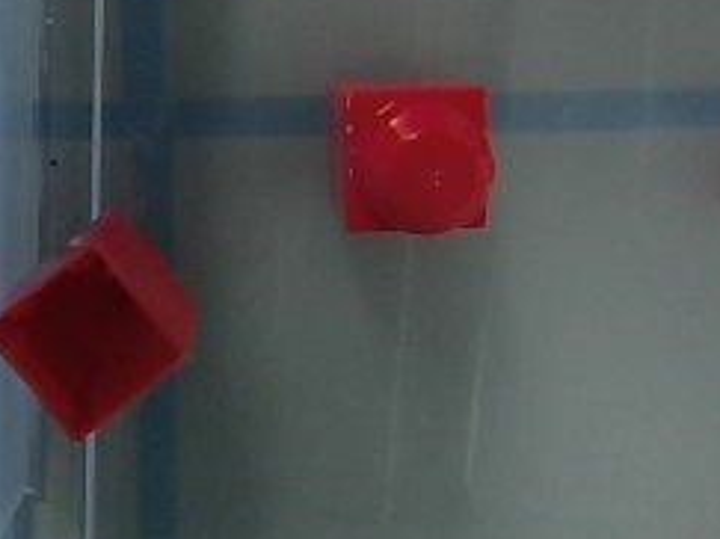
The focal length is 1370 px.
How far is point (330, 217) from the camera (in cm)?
34.2
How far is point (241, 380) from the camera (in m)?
0.35
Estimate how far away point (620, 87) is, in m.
0.34
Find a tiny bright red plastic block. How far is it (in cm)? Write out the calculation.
Location: (102, 324)
Endpoints: (48, 265), (151, 387)
Apparent size = √((151 - 48)² + (387 - 265)²) = 160 px
True size ≈ 3.3 cm
Distance = focal length · true size / apparent size = 1370 · 3.3 / 160 = 28.3 cm
